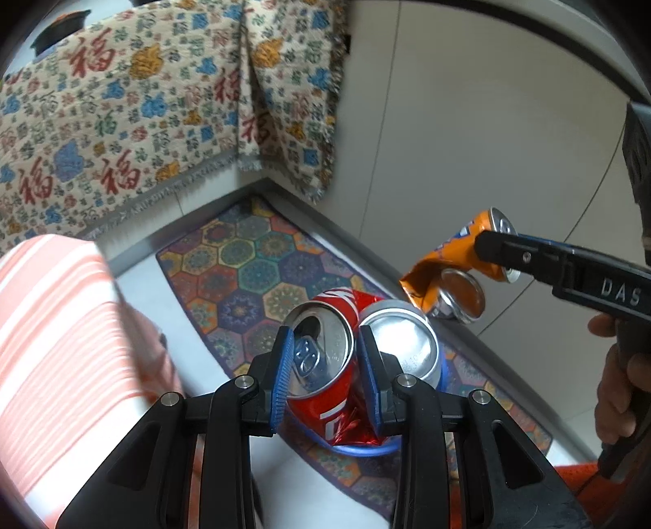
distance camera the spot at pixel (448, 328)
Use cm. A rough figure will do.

Approximately 63 cm.

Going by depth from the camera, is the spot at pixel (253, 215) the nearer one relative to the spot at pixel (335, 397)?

Nope.

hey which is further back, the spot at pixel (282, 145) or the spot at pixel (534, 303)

The spot at pixel (282, 145).

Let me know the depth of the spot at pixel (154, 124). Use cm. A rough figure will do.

Approximately 44 cm.

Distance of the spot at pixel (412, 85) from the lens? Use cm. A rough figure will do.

Approximately 34 cm.

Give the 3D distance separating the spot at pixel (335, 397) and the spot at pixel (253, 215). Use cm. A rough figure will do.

Approximately 87 cm.

